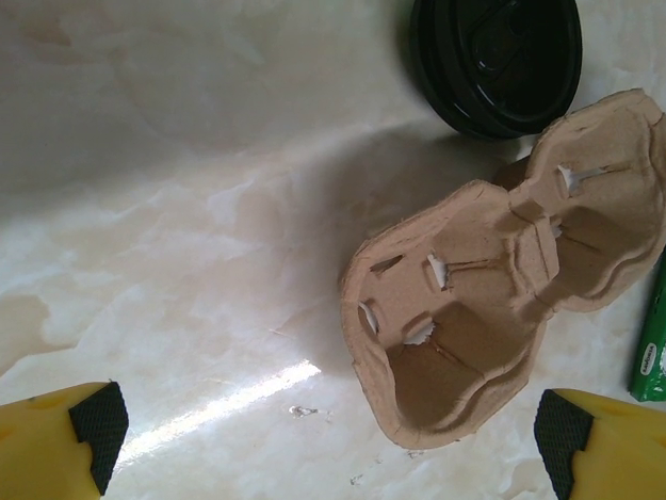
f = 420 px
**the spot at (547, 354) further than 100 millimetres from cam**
Yes.

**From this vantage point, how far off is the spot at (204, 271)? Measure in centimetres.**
17.6 centimetres.

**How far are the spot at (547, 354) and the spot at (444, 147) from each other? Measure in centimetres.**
15.6 centimetres.

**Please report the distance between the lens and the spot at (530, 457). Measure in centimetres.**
27.9 centimetres.

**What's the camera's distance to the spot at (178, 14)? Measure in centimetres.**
16.0 centimetres.

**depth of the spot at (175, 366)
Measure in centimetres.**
17.5 centimetres.

